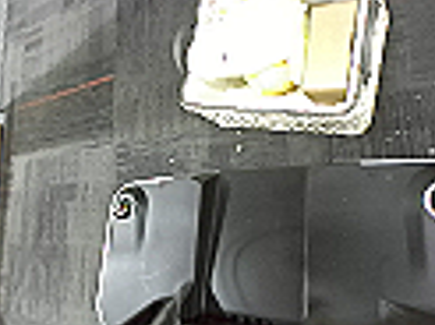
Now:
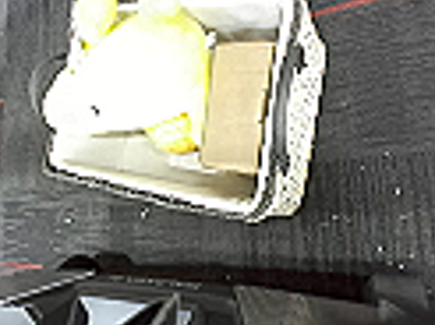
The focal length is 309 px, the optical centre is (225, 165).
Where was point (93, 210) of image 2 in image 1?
[195, 151]
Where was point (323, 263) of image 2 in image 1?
hidden
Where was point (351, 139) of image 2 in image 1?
[408, 76]
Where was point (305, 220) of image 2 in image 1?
[372, 139]
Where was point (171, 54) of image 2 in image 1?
[286, 12]
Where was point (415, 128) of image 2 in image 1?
out of view
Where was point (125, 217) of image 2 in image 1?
[222, 153]
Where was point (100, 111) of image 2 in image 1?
[227, 57]
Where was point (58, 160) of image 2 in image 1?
[188, 99]
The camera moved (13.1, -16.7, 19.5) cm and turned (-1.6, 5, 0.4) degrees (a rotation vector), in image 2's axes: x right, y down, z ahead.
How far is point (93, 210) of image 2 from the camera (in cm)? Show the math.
Same point in image 1: (195, 151)
Lens distortion: small
With the camera's turn undone = (195, 151) rotated by (1.6, -5, -0.4) degrees = (167, 142)
Disparity in x = 167 - 93 = 74 px
Pixels from centre = 167 - 225 = -58 px
Depth = (focal length * move right - pixels from centre * move ahead) / disparity = (309 * 13.1 - (-58) * 19.5) / 74 = (4047.9 - (-1131)) / 74 = 5178.9 / 74 = 70.0 cm
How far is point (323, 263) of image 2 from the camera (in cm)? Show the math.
Same point in image 1: hidden, so can't triangulate
Depth: about 47.9 cm
